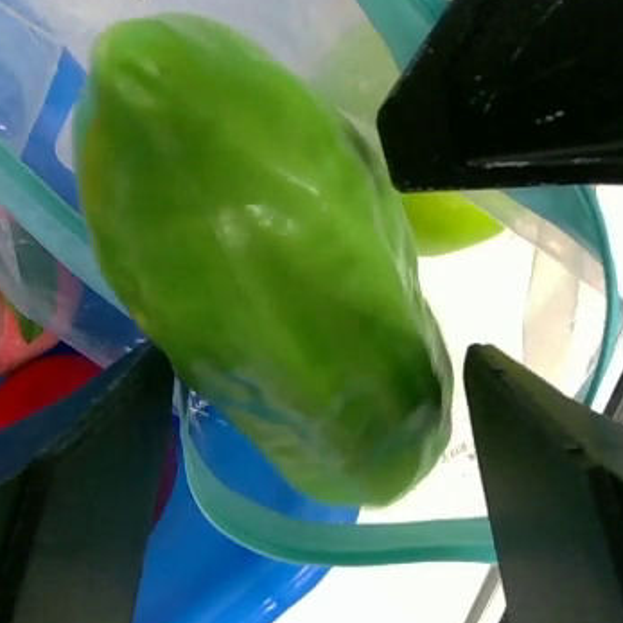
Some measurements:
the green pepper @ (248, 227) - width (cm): 4.7
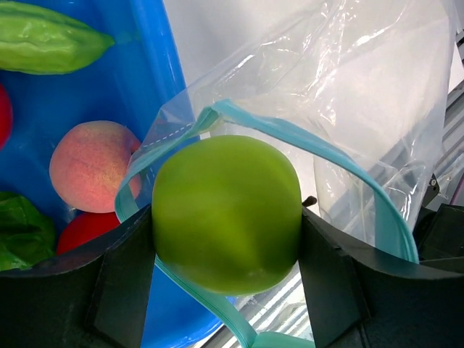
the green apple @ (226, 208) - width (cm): 6.5
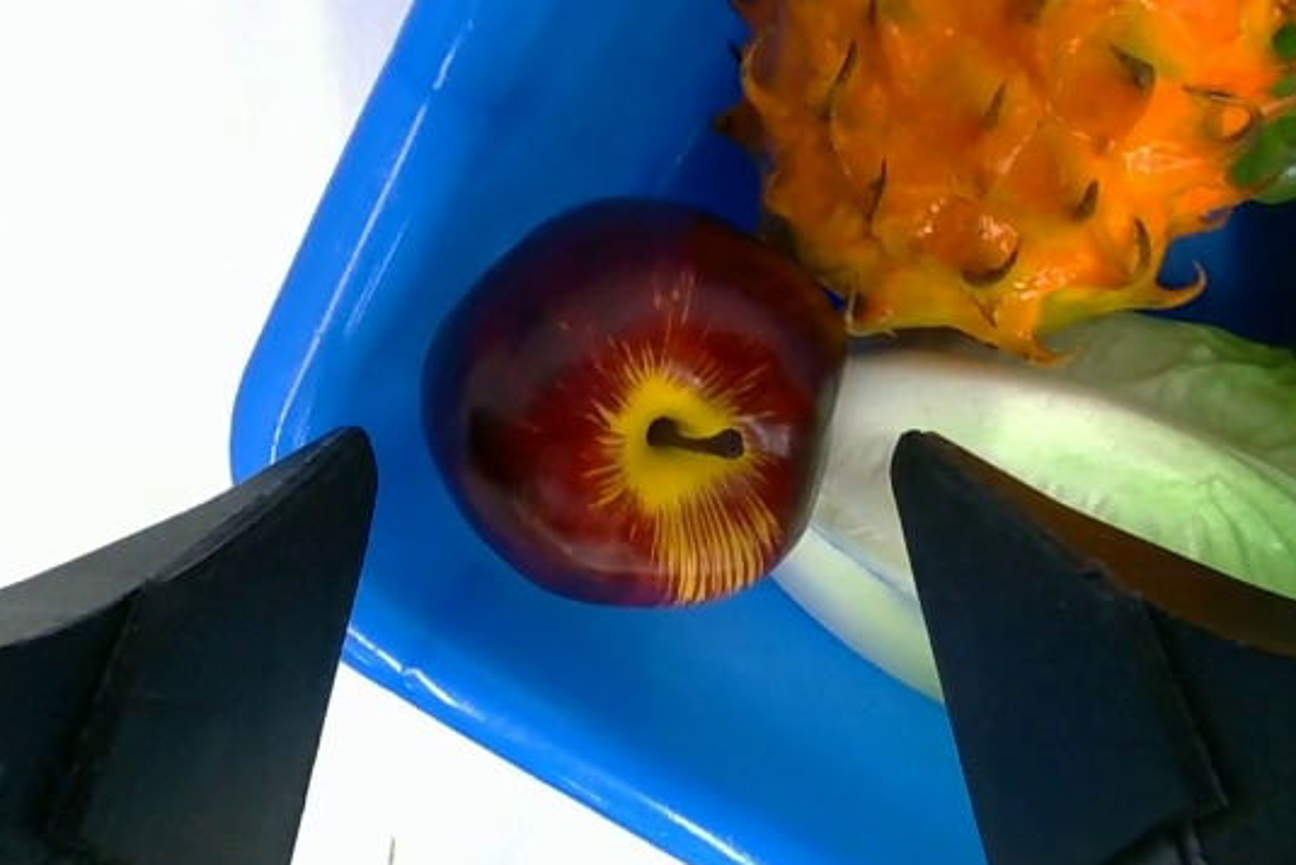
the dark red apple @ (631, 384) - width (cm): 6.9
